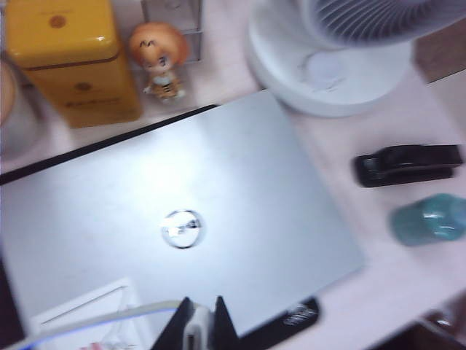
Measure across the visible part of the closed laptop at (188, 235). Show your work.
Physical span ≈ 32.6 cm
Opposite edges: (16, 296), (325, 187)
Span in the image = sqrt((325 - 16)^2 + (296 - 187)^2) = 328 px
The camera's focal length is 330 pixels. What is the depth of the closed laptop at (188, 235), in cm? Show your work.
Depth = focal length * physical span / span in the image = 330 * 32.6 / 328 = 32.8 cm
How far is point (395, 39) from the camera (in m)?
0.33
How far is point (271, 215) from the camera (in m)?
0.36
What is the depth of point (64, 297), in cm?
31.0
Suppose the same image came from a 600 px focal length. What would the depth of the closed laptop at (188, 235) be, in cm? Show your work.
Depth = focal length * physical span / span in the image = 600 * 32.6 / 328 = 59.6 cm
